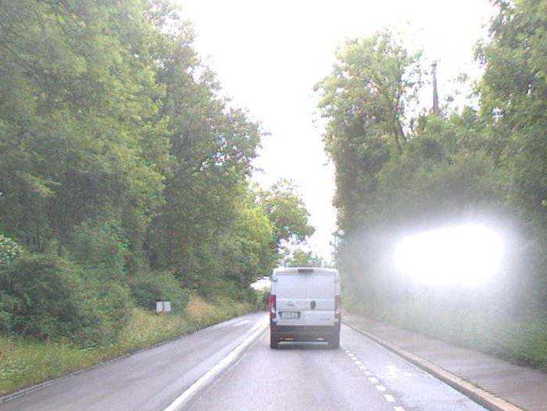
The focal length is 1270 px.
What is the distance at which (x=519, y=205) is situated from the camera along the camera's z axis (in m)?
24.2

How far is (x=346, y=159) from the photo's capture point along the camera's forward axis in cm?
7021

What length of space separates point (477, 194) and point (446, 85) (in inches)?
740

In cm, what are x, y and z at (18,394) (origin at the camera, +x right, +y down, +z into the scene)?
(-451, 319, 2258)

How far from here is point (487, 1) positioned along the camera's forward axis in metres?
23.0

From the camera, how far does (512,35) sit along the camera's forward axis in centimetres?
2309

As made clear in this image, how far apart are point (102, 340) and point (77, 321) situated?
1.82 meters

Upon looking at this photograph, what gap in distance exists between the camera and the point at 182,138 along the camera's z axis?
234 feet

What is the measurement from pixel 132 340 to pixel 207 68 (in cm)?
4057

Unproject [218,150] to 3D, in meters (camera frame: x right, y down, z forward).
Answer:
(-3.33, -3.16, 77.95)

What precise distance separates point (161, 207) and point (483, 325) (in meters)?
45.6

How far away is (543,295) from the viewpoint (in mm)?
29136

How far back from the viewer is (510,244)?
30.2m

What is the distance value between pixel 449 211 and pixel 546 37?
14.4 meters

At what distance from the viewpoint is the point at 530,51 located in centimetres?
2217

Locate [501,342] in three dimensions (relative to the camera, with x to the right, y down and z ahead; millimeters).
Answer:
(4666, 2659, 25741)

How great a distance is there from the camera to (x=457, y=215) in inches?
1305

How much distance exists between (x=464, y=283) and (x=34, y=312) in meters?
11.2
